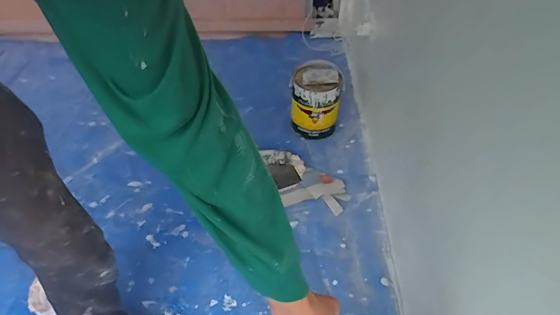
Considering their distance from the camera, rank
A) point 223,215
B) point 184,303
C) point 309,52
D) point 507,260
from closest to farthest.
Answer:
point 223,215 → point 184,303 → point 507,260 → point 309,52

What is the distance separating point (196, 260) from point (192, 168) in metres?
0.730

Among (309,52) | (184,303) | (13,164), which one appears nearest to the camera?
(13,164)

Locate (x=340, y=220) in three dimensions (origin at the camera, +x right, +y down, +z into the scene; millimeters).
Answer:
(168, 177, 1111)

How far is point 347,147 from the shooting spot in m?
1.337

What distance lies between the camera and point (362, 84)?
159.5 centimetres

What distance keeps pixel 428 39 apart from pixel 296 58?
84.9 centimetres

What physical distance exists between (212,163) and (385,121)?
4.320 feet

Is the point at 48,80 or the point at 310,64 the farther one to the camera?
the point at 48,80

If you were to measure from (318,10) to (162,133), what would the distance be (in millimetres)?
1609

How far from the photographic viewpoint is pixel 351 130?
53.98 inches

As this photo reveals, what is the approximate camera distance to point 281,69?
1.671 m

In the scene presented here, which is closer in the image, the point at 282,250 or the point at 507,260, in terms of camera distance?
the point at 282,250

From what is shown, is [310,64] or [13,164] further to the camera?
[310,64]

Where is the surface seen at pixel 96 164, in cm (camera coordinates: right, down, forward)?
(-61.3, 2.5, 126.7)

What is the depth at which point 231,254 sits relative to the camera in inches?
17.28

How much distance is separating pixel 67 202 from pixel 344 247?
0.726 meters

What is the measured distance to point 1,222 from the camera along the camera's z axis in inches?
17.91

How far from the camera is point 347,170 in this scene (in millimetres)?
1260

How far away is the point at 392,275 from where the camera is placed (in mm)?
995

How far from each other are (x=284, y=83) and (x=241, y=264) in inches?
50.27

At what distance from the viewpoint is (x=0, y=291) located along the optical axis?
3.131 feet

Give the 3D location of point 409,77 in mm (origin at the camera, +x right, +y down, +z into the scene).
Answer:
(415, -256, 1309)
